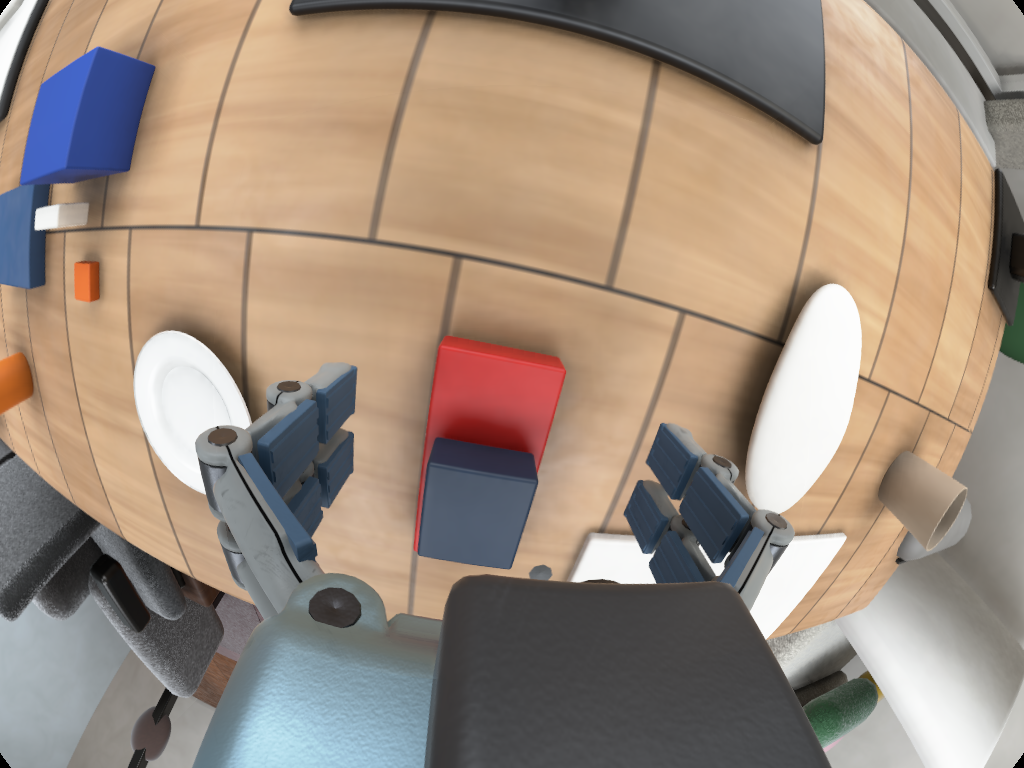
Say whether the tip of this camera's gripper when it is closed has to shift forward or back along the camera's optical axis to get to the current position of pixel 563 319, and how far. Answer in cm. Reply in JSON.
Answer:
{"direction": "forward", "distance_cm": 4.0}

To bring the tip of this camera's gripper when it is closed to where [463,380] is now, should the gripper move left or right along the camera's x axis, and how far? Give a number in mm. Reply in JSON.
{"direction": "left", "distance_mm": 19}

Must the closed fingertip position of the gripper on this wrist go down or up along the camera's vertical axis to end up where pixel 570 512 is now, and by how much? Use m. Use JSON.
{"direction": "down", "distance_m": 0.055}

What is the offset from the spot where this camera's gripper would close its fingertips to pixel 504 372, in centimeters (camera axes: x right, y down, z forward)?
(0.0, -3.1, 2.5)

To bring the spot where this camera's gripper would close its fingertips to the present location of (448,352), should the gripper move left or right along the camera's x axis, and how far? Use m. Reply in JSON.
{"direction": "left", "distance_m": 0.025}

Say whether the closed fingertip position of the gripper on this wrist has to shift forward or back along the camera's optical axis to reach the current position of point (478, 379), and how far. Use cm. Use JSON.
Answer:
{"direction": "forward", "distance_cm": 2.6}

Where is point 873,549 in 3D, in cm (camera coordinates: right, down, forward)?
(45.8, 21.0, 29.3)

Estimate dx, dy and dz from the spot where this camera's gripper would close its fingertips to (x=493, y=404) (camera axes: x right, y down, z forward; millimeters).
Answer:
(-5, -16, 30)

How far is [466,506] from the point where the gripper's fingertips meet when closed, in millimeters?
39

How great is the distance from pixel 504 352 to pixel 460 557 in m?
0.105

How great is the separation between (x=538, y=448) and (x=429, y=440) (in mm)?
54

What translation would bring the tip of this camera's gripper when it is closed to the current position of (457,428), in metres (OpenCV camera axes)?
(-0.023, -0.005, 0.034)

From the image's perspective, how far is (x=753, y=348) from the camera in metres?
0.196

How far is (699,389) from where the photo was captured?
20.3 centimetres

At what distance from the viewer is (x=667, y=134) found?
154 millimetres

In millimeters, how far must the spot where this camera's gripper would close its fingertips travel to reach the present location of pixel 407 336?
81

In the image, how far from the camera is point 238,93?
0.131 m

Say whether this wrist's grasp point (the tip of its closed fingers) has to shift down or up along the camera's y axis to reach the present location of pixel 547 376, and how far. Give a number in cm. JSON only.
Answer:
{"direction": "up", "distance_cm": 3.0}

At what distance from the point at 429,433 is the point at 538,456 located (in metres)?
0.055

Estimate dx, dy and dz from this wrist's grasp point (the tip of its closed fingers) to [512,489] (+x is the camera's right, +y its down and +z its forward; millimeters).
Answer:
(4, 21, 17)
